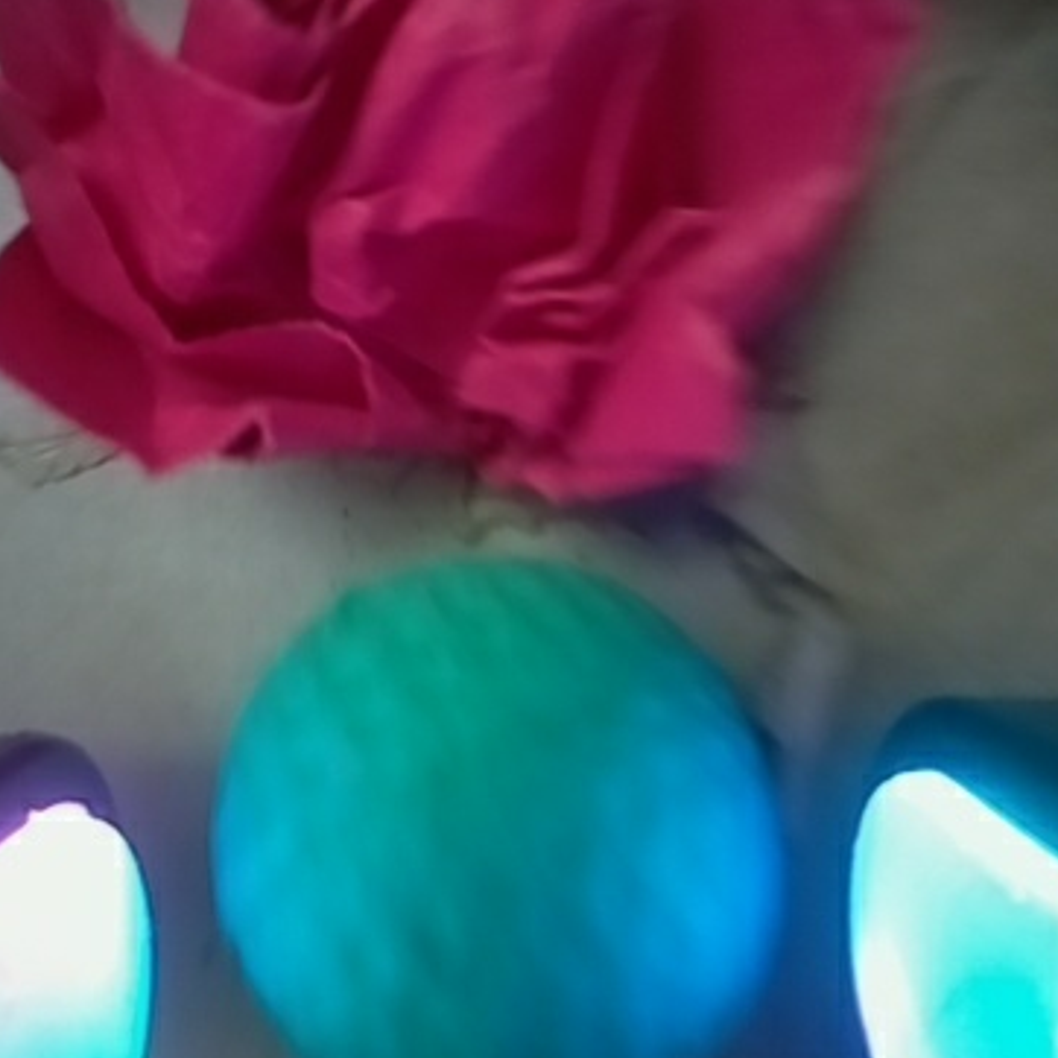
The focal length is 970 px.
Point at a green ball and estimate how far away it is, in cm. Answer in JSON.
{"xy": [495, 843], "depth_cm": 5.5}
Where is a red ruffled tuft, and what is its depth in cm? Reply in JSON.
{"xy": [434, 182], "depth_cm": 5.4}
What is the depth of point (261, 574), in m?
0.09
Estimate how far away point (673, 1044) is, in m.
0.06
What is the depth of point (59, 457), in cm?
9.3
